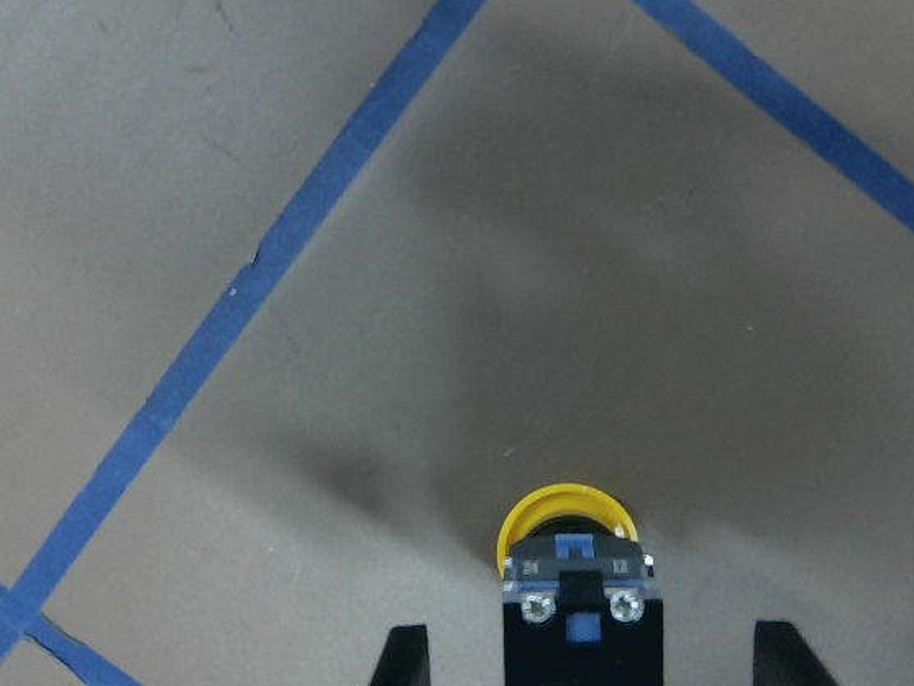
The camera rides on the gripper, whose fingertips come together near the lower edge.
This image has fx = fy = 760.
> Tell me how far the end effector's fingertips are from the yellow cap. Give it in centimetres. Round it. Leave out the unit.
5
